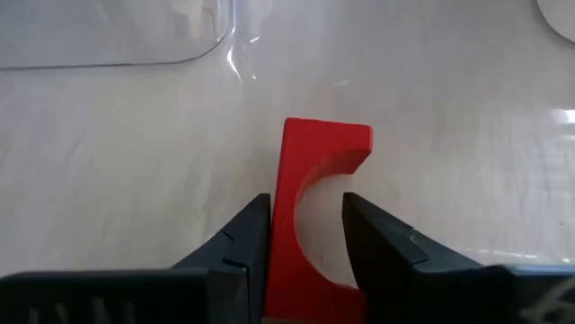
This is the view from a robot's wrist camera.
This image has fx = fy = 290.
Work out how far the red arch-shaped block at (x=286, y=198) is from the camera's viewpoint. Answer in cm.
9.1 centimetres
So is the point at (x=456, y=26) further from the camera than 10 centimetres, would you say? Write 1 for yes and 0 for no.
1
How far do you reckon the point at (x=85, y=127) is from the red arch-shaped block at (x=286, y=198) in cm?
9.4 centimetres
